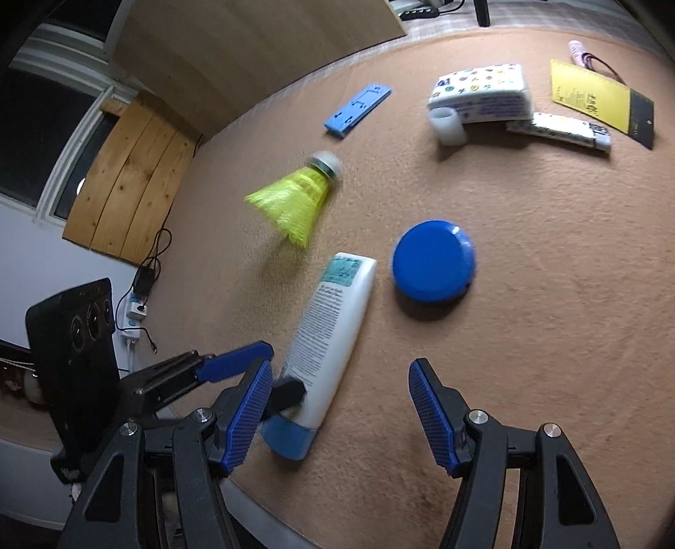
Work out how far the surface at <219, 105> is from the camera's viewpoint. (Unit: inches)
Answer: Estimated at 18.7 inches.
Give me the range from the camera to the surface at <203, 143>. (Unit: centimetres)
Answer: The depth is 62.5 centimetres.
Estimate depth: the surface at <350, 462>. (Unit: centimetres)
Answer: Depth: 14.6 centimetres.
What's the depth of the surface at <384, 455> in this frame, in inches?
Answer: The camera is 5.3 inches from the surface at <384, 455>.
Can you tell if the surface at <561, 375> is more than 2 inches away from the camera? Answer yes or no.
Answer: yes
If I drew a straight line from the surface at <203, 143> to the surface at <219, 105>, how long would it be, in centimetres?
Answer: My estimate is 18.8 centimetres.
